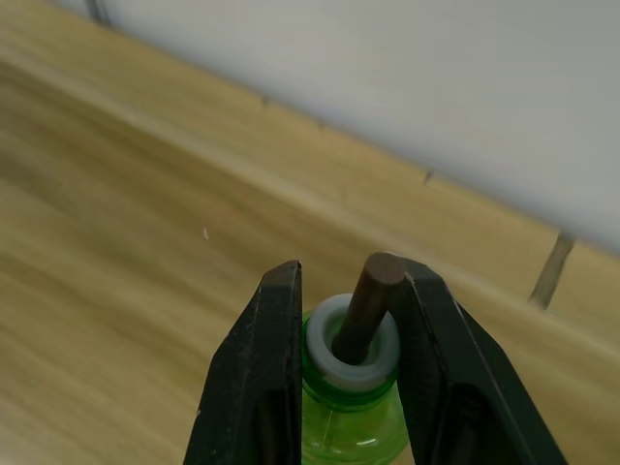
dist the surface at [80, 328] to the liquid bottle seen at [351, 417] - 16 cm
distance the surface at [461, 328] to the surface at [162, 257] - 18 cm
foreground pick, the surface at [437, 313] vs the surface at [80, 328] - the surface at [437, 313]
